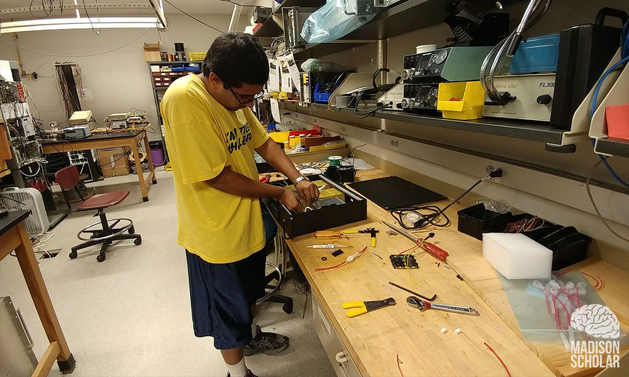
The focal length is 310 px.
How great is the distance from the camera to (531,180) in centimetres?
112

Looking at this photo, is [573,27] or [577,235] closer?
[573,27]

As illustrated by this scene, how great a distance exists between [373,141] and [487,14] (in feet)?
3.64

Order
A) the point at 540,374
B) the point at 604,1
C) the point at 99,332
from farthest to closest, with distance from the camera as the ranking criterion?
1. the point at 99,332
2. the point at 604,1
3. the point at 540,374

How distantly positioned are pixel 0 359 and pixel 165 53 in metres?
5.52

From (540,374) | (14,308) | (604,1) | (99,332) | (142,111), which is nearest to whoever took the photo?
(540,374)

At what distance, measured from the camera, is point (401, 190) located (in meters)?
1.66

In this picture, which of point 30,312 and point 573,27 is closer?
point 573,27

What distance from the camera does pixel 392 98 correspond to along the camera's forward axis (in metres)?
1.34

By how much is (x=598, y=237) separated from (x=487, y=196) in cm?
42

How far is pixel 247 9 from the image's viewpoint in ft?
18.9

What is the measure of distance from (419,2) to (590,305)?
980 mm

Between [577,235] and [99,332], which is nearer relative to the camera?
[577,235]

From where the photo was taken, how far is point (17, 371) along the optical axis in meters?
1.47

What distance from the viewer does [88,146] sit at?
3.89 m

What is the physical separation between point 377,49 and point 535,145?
3.81 feet

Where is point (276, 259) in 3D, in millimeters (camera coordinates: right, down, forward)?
(-293, 550, 2426)

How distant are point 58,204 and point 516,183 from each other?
515 cm

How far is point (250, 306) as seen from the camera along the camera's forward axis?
4.40ft

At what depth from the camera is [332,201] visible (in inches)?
57.5

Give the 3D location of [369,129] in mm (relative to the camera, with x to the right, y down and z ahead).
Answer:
(378, -409, 2164)

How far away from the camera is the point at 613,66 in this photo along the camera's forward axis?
62 centimetres

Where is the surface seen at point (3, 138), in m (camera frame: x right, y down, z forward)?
(-2.99, -0.48, 3.02)
